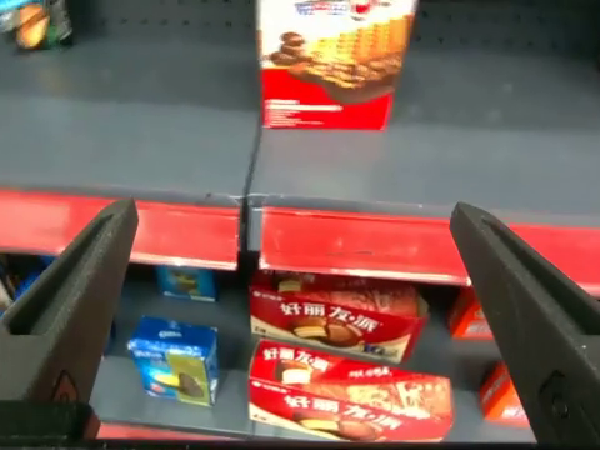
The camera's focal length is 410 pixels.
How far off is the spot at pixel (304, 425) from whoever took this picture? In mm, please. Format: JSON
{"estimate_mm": 513}
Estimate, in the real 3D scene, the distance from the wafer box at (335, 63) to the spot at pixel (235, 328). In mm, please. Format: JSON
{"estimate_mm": 430}
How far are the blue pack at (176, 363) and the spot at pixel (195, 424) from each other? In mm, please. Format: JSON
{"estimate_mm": 105}
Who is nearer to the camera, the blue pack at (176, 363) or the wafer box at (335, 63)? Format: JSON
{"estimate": "wafer box"}
